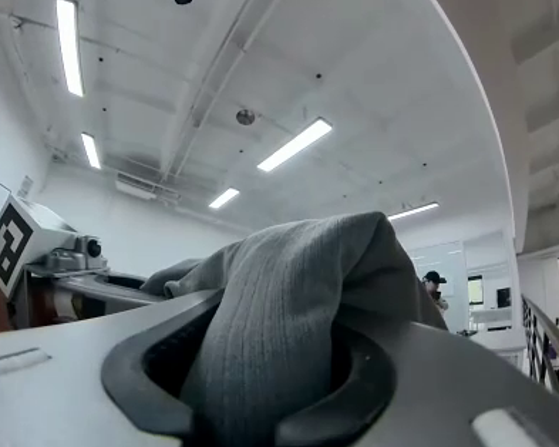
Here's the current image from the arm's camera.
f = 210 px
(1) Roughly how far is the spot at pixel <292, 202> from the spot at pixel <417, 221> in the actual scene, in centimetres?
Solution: 337 centimetres
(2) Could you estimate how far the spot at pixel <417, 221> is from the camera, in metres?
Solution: 5.09 metres, roughly.
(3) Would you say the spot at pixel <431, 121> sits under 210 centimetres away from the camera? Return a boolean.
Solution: False
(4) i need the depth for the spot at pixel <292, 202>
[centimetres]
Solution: Its depth is about 631 centimetres.
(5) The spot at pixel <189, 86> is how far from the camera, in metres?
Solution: Close to 2.22 metres.
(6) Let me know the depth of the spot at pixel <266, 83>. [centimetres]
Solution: I'd say 244 centimetres.
